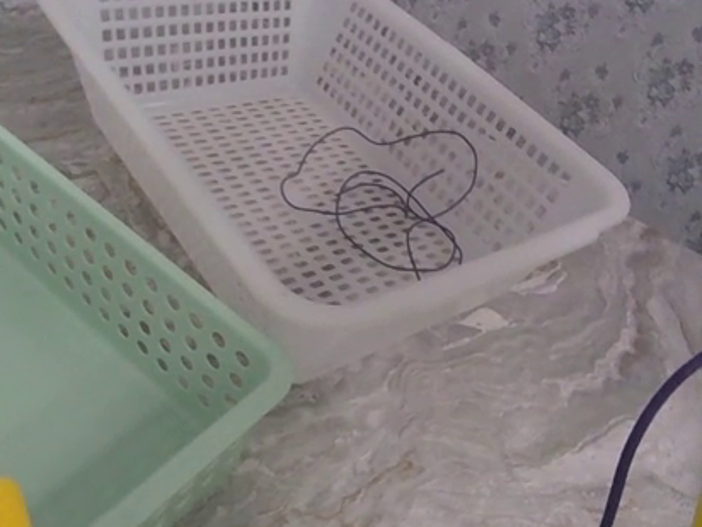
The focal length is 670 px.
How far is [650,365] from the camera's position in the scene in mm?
466

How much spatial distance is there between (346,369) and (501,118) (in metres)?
0.209

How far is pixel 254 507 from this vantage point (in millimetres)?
321

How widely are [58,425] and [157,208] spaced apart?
0.163 metres

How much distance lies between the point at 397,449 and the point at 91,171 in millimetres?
284

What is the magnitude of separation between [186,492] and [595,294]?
0.348m

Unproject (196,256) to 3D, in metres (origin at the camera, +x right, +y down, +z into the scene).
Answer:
(-0.092, -0.004, 0.400)

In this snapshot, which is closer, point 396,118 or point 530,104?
point 396,118

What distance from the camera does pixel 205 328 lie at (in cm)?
30.2

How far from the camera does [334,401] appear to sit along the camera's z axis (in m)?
0.378

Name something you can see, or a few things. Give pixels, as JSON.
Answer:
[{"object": "dark purple cable", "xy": [384, 196]}]

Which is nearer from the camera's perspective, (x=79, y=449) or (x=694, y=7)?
(x=79, y=449)

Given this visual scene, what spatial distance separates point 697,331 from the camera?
50.7cm

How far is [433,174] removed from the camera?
20.20 inches

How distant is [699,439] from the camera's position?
42.7 cm

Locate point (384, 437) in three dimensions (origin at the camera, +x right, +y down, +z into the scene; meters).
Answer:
(0.018, 0.096, 0.369)

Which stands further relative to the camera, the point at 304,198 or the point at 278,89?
the point at 278,89

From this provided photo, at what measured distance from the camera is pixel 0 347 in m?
0.344
